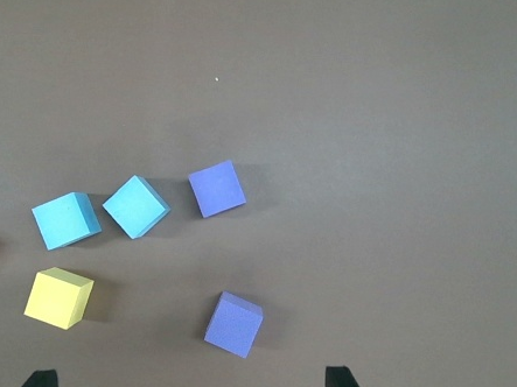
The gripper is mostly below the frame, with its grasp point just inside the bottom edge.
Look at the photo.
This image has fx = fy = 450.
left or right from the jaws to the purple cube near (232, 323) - Right
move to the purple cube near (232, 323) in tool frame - Right: 1.1 inches / down: 5.3 inches / forward: 16.3 inches
